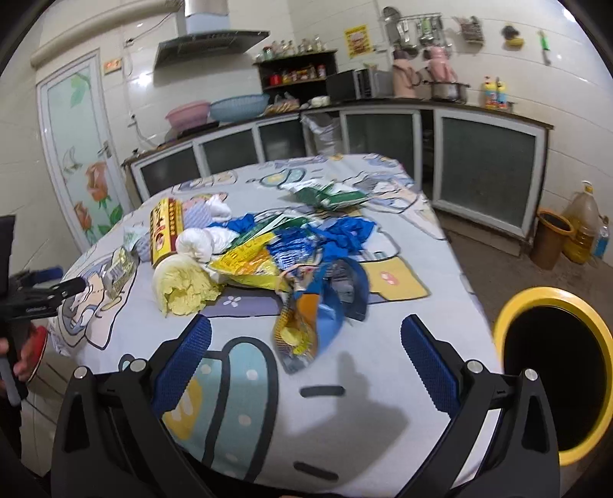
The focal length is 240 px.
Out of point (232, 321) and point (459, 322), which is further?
point (232, 321)

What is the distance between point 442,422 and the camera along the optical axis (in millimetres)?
107

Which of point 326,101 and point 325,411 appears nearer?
point 325,411

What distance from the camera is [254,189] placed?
0.565m

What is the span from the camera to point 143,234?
333mm

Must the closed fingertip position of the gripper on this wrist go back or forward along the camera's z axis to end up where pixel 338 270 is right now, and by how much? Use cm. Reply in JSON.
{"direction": "forward", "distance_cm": 4.7}

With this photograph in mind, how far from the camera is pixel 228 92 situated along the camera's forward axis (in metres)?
1.791

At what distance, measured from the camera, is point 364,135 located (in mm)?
1441

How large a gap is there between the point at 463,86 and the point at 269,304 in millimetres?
1434

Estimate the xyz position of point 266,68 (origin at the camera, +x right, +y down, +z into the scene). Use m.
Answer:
(-0.410, -1.860, 1.880)

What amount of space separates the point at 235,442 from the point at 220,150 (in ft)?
5.546

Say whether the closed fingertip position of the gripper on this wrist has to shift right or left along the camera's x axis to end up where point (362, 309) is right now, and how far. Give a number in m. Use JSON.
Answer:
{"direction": "right", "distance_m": 0.044}

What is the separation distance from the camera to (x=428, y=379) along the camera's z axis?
0.076m

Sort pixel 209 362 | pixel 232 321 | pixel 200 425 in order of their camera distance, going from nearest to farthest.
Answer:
1. pixel 200 425
2. pixel 209 362
3. pixel 232 321

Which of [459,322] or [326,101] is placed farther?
[326,101]

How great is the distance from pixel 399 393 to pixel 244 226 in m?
0.323

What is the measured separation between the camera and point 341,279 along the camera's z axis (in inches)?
7.04

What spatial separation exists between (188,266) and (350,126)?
1571mm

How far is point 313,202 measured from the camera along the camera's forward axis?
15.90 inches

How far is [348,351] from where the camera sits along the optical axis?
0.560ft

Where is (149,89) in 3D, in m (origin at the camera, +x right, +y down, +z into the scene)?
(-1.339, -1.362, 1.323)

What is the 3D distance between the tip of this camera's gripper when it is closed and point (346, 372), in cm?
6.6

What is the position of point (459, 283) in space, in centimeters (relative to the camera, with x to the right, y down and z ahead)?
(17.0, 3.8, 21.9)

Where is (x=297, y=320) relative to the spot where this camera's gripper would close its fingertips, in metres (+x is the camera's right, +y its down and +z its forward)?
(-0.008, 0.020, 0.052)

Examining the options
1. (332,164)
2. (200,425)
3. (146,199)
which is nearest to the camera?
(200,425)

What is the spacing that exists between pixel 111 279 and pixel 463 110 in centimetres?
140.7

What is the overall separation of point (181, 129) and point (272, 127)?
0.723m
